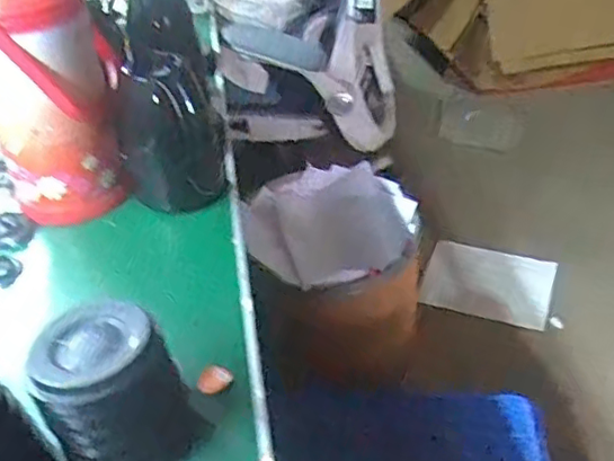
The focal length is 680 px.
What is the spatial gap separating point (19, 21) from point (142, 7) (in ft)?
1.17

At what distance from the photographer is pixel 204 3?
1498 mm

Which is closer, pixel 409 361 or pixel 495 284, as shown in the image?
pixel 409 361

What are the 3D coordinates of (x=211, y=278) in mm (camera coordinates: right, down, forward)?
(-128, 65, 911)

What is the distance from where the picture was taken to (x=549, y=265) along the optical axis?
1.91 m

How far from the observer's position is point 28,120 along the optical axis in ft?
2.76

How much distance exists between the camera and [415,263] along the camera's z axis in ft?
4.61

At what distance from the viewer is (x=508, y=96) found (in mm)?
2336

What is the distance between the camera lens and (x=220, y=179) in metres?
0.99

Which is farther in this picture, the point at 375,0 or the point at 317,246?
the point at 317,246

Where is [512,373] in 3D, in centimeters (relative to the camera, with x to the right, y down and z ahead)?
(44.9, 31.3, 149.7)

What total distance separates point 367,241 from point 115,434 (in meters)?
1.02

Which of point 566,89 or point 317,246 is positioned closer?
point 317,246

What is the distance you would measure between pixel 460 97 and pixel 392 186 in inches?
36.11

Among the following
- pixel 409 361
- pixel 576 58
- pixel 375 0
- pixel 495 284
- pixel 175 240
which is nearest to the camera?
pixel 175 240

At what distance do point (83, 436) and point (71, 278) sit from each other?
1.208ft

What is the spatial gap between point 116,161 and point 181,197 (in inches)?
4.15

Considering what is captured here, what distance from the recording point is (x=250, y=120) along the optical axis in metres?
1.69

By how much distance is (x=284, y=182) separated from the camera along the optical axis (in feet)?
5.22

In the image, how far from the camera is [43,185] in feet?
2.95

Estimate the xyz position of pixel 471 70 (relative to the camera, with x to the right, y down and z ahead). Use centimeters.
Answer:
(55.7, -54.1, 231.4)

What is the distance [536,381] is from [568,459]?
170 millimetres

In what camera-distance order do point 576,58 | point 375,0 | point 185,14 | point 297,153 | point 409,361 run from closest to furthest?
point 185,14, point 375,0, point 409,361, point 297,153, point 576,58
